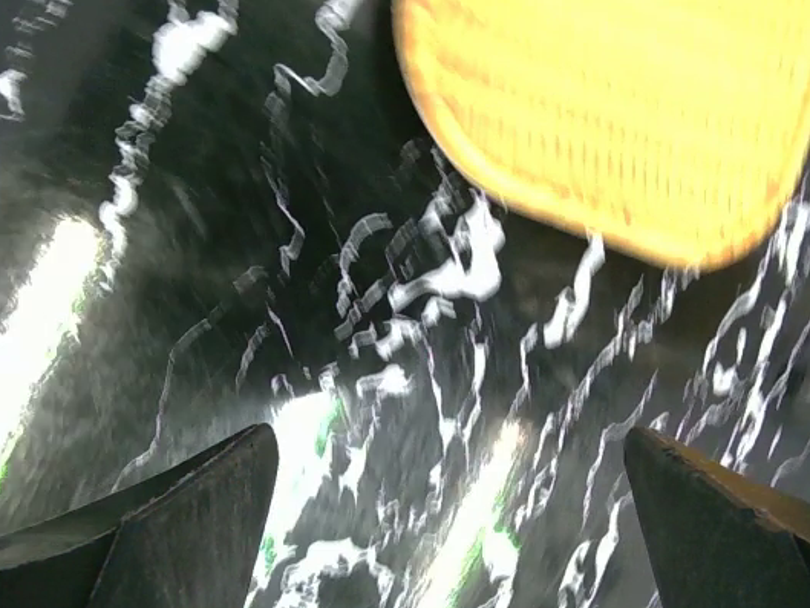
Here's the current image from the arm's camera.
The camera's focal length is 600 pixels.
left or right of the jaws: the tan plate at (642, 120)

right

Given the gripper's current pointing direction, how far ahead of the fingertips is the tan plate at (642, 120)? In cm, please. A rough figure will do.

about 17 cm

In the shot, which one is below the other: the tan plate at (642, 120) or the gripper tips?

the gripper tips

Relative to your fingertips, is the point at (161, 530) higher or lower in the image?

lower

